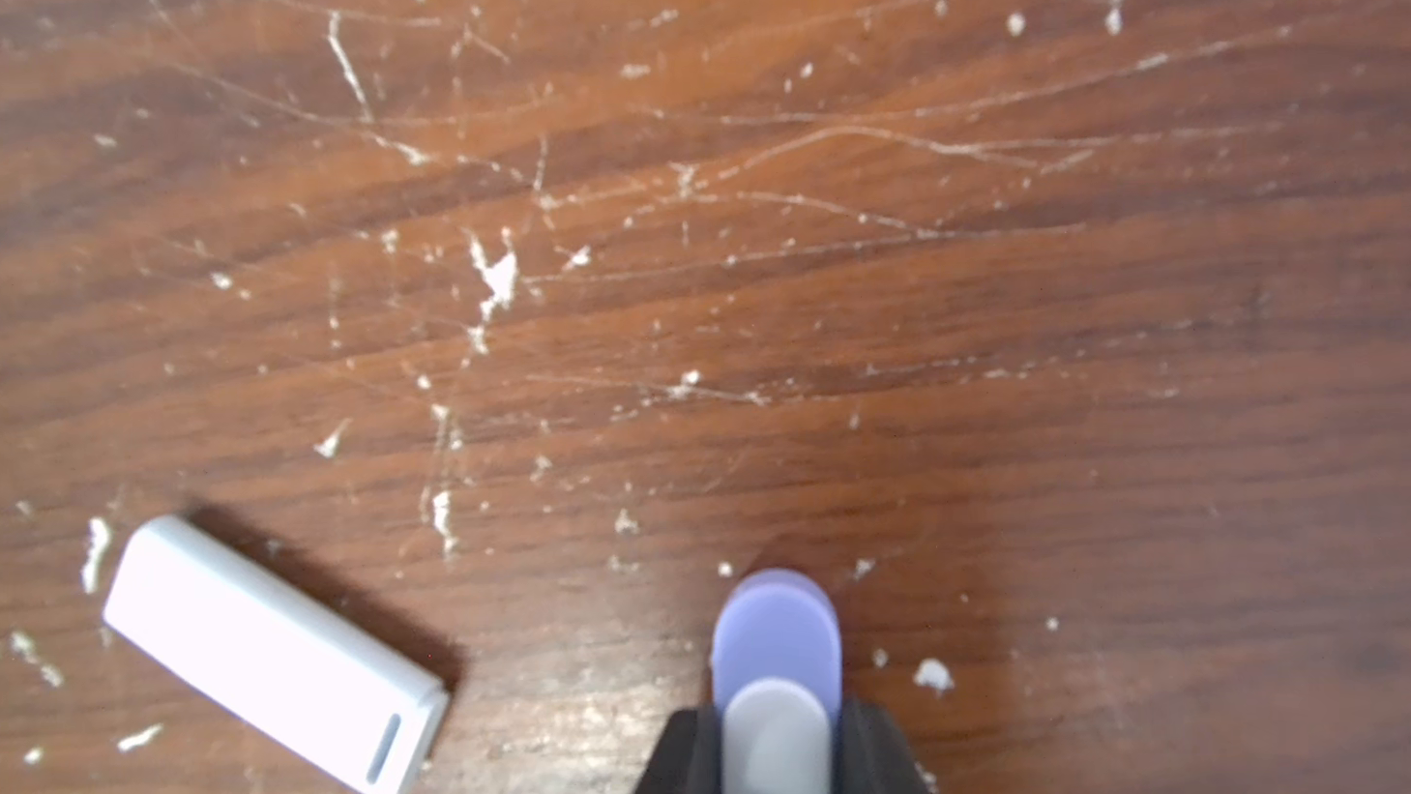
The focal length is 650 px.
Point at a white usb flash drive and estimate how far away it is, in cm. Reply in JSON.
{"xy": [208, 613], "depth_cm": 10.9}
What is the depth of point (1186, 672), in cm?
9.5
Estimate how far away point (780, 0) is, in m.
0.099
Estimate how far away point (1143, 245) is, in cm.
9.4
